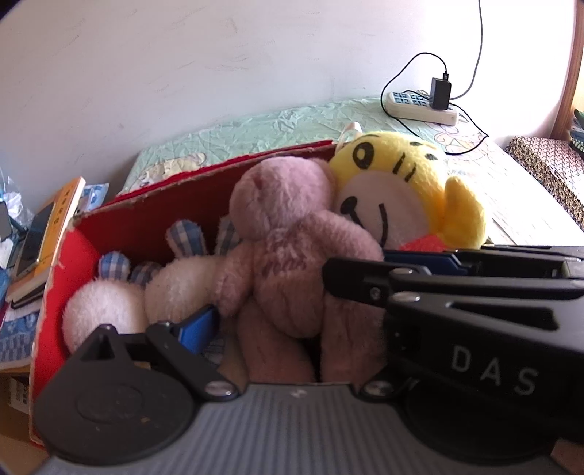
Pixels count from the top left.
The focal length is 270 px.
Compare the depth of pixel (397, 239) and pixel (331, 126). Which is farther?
pixel (331, 126)
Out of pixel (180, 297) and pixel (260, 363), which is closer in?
pixel (260, 363)
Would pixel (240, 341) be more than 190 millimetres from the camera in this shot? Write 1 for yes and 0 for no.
0
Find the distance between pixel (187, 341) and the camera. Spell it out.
ninety-eight millimetres
